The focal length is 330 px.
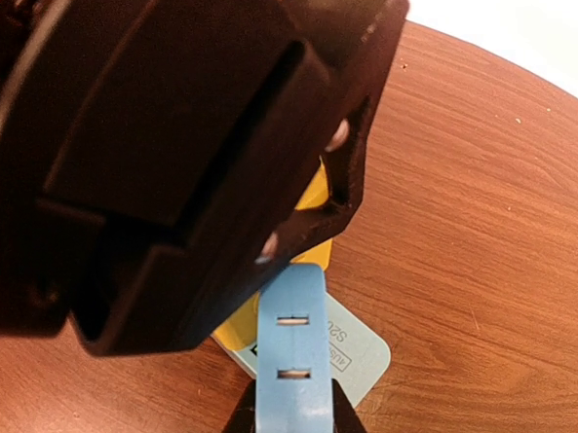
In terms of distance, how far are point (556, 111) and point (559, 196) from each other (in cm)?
16.6

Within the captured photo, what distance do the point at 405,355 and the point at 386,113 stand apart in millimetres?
196

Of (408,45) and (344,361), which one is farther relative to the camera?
(408,45)

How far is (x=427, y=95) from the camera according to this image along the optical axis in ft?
0.943

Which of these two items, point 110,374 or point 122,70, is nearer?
point 122,70

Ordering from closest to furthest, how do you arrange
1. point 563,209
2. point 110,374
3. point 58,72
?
point 58,72
point 110,374
point 563,209

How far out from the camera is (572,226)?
0.217 m

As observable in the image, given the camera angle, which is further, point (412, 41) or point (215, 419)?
point (412, 41)

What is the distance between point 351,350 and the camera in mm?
128

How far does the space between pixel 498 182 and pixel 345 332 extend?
0.197m

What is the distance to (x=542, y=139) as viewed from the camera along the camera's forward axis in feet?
0.903

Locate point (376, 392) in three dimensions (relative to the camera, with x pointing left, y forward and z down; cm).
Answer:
(-4.6, 15.2, 9.2)

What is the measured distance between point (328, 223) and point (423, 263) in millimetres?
131

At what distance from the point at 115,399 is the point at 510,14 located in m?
0.592

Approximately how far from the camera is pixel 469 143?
0.256m

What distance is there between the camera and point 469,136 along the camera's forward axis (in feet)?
0.855

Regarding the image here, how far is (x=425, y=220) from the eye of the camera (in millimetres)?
210

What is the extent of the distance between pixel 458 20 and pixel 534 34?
0.120m

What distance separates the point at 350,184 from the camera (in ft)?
0.276

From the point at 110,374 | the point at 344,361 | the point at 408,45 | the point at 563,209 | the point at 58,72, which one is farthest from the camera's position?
the point at 408,45

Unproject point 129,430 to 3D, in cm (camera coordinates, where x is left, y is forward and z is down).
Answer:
(8.2, 13.2, 11.1)

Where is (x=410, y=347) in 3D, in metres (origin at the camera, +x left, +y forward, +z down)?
(-0.068, 0.165, 0.073)

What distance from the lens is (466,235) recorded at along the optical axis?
206mm
